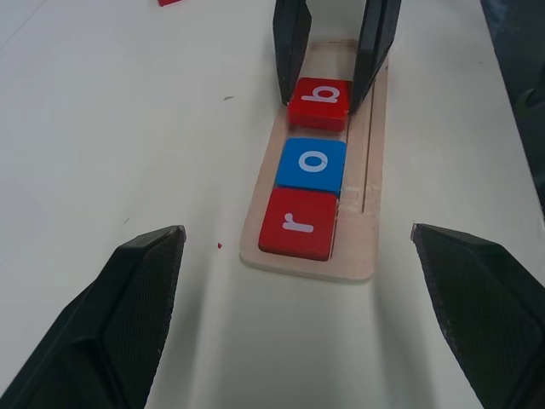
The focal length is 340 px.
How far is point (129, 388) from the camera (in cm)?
6.6
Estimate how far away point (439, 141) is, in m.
0.163
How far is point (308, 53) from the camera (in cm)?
20.6
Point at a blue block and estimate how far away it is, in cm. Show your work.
Position in the image: (311, 162)
Edge pixels: (281, 158), (342, 169)
Apparent size = √((342 − 281)² + (169 − 158)²) = 62 px
True size ≈ 2.8 cm
Distance = focal length × true size / apparent size = 340 × 2.8 / 62 = 15.4 cm
